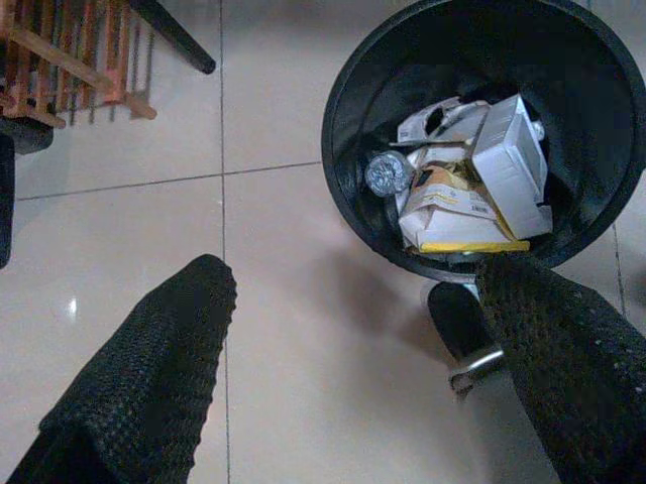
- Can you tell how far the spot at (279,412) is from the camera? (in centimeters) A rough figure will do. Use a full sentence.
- Seen from the camera, the spot at (279,412) lies at a depth of 62 centimeters.
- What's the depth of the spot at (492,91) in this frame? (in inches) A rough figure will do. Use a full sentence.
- Seen from the camera, the spot at (492,91) lies at a depth of 18 inches.
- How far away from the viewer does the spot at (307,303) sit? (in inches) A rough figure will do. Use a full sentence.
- The distance from the camera to the spot at (307,303) is 24 inches.
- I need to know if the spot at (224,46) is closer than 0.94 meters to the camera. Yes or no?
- Yes.
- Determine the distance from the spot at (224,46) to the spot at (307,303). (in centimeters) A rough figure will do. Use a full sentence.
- Going straight from the spot at (224,46) to the spot at (307,303) covers 45 centimeters.
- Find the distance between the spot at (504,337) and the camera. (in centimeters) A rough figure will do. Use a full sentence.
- In camera coordinates, the spot at (504,337) has a depth of 9 centimeters.
